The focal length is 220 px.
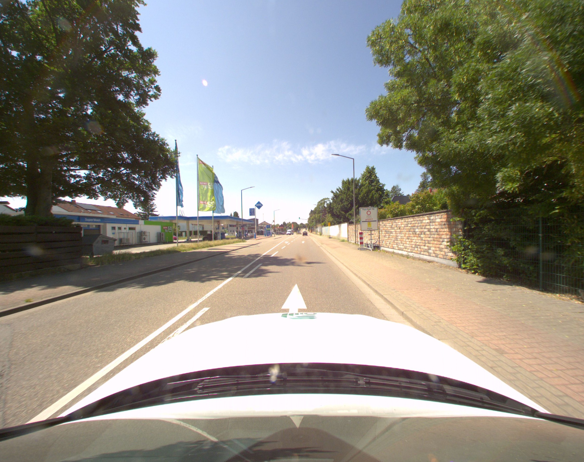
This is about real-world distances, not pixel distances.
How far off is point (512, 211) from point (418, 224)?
3980 millimetres

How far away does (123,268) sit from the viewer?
9.96 m

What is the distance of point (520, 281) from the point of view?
5.36 m

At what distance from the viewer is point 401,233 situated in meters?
11.8

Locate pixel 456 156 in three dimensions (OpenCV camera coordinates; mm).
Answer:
(3549, -1590, 4840)

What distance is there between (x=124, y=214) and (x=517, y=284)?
87328 mm

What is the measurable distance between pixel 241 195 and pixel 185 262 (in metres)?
24.9

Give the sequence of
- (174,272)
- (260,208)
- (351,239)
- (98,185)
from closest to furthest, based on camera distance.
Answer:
(174,272), (98,185), (351,239), (260,208)

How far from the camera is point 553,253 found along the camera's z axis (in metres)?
4.52

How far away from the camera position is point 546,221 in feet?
15.9

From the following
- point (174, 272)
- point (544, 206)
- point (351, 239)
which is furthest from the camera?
point (351, 239)

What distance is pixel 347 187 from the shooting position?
3028cm

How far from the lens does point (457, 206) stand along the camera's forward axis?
6.80 metres

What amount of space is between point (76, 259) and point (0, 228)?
2859mm

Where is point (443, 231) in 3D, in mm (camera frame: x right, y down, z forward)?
(5527, 69, 8199)

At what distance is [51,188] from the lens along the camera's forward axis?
38.7 ft

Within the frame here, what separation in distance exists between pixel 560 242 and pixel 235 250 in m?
19.2

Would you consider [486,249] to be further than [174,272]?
No

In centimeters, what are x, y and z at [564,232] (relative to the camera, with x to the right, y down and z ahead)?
(534, 6, 435)

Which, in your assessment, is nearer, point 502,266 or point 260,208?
point 502,266

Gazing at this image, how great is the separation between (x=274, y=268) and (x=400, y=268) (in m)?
4.79

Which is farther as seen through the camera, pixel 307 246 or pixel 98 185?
pixel 307 246

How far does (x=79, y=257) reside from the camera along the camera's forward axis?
9.80m
